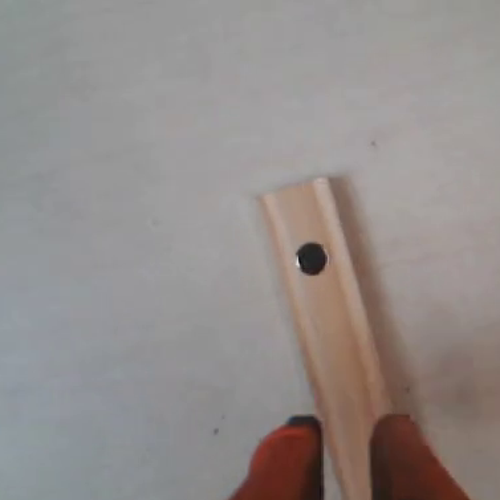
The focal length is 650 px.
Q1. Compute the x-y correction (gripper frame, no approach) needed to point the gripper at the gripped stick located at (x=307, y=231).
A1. Left by 10 millimetres, up by 33 millimetres.

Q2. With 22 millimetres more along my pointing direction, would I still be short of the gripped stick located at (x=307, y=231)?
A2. Yes.

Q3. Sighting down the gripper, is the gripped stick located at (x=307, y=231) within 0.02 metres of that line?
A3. No.

